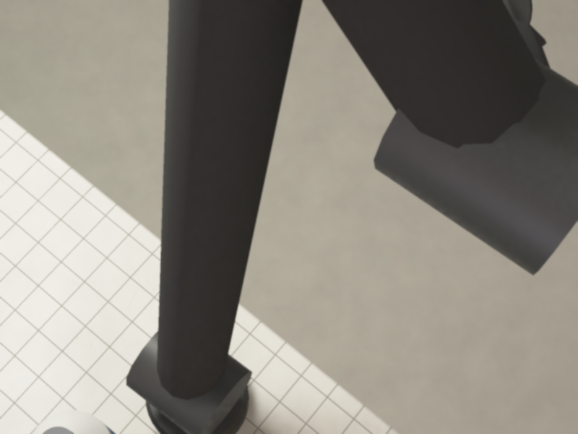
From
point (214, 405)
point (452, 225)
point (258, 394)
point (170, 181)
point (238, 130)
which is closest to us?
point (238, 130)

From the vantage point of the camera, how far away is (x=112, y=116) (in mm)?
1702

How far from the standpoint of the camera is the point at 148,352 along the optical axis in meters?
0.73

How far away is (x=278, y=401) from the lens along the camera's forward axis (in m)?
0.86

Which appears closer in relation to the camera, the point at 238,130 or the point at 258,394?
the point at 238,130

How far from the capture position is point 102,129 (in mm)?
1692

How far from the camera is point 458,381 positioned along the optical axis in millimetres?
1538

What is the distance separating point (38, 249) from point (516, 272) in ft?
3.12

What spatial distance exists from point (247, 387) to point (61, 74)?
1.07m

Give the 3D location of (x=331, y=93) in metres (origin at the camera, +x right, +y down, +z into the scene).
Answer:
(0.079, -0.229, 1.725)

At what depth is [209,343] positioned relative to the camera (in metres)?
0.63

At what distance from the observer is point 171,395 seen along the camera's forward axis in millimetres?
723

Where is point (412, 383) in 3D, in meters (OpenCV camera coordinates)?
(0.205, 0.275, 1.536)

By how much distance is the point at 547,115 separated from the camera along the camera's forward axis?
1.091 ft

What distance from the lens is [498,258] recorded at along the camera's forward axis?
1.61 metres

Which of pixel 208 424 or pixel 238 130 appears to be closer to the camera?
pixel 238 130

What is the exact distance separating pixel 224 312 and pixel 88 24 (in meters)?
1.30

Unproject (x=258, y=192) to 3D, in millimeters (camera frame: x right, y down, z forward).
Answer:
(-16, -13, 481)

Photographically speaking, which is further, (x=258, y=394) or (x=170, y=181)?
(x=258, y=394)

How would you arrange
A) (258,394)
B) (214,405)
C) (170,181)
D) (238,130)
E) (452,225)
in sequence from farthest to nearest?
1. (452,225)
2. (258,394)
3. (214,405)
4. (170,181)
5. (238,130)

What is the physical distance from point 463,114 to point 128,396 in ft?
1.98

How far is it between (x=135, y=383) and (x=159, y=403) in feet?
0.08

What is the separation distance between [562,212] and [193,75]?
0.519ft
